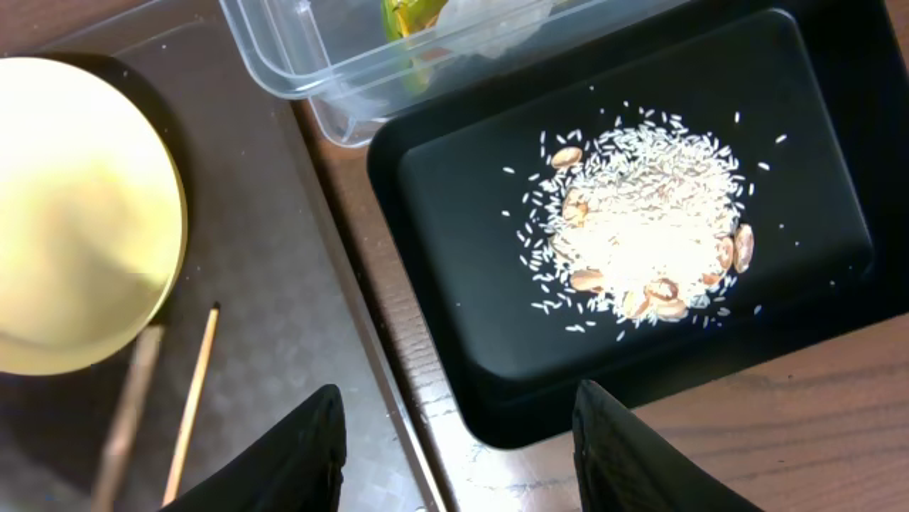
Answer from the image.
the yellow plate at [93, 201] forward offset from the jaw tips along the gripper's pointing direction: 199 mm
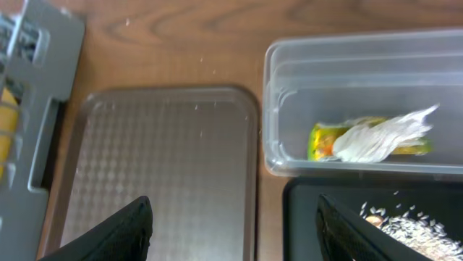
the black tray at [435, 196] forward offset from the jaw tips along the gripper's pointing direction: 146 mm
